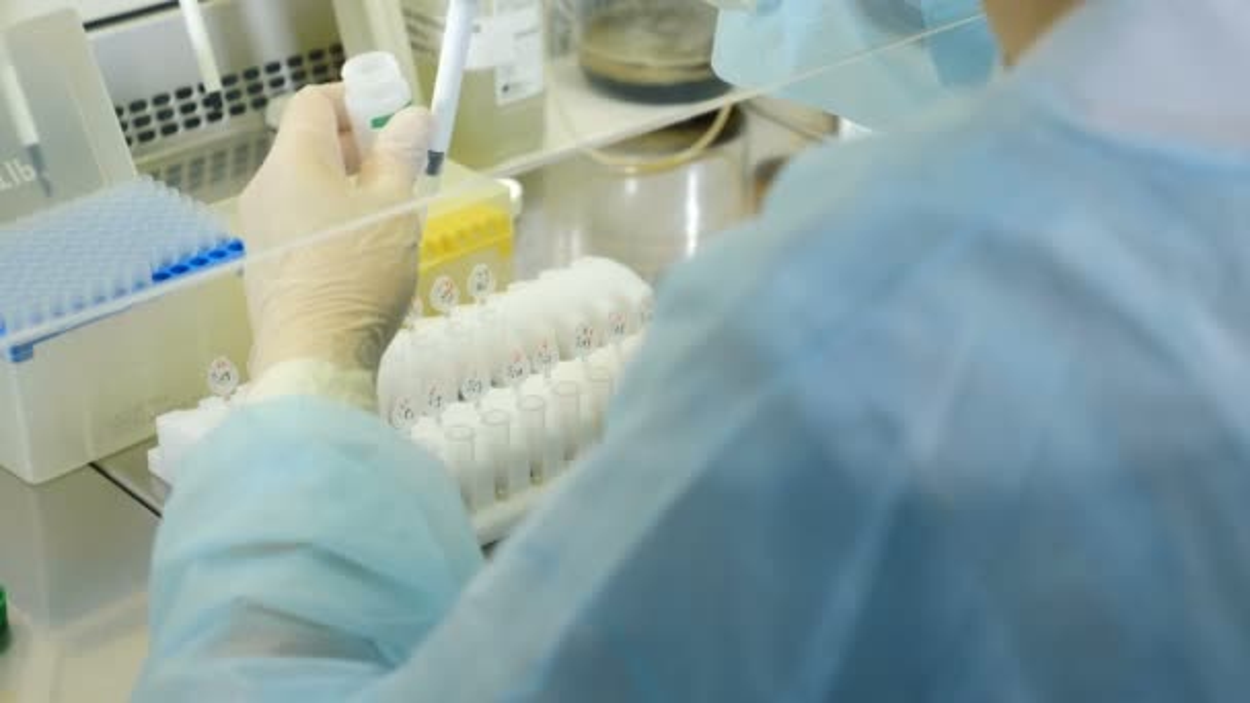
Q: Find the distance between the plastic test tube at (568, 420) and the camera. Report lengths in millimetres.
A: 1252mm.
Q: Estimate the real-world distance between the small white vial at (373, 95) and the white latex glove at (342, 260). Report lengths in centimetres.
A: 8.1cm.
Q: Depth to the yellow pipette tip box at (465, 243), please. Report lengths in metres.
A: 1.334m.
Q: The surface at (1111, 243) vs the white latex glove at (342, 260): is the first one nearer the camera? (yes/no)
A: Yes.
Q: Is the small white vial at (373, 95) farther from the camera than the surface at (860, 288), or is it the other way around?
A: The small white vial at (373, 95).
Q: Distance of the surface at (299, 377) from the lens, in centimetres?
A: 105.8cm.
